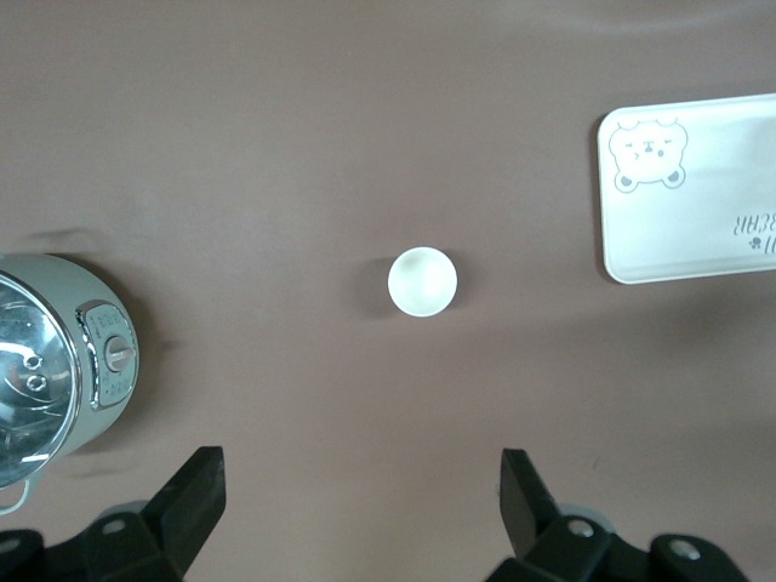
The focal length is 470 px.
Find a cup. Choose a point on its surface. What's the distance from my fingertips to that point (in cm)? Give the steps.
Where the fingertips would meet: pixel (362, 474), depth ≈ 16.4 cm
Cup: pixel (423, 280), depth ≈ 55.8 cm
Forward = object depth − fingertip depth = 55.8 − 16.4 = 39.4 cm
Right of the fingertips ≈ 4.8 cm
Down from the fingertips ≈ -8.1 cm
Total distance = √(forward² + right² + down²) = √(39.4² + 4.8² + (-8.1)²) = 40.5 cm
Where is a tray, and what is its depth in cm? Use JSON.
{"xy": [690, 206], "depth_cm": 60.7}
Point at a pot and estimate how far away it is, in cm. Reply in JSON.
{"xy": [49, 364], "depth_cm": 51.4}
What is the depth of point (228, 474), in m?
0.628
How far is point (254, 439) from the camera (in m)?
0.623
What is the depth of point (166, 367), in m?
0.611
